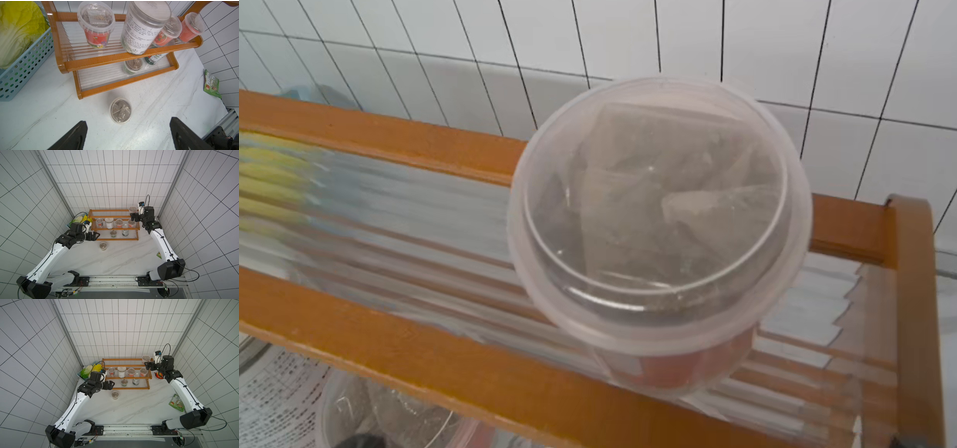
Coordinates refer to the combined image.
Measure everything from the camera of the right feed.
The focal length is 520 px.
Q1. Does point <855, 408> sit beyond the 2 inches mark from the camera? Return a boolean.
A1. True

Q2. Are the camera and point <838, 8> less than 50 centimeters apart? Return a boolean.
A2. True

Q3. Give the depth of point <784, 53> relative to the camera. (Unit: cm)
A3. Approximately 40.0 centimeters.

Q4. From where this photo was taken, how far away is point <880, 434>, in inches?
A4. Approximately 5.5 inches.

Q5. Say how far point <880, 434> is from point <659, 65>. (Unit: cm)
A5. Approximately 37.4 centimeters.

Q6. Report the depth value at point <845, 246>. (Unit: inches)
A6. Approximately 7.2 inches.

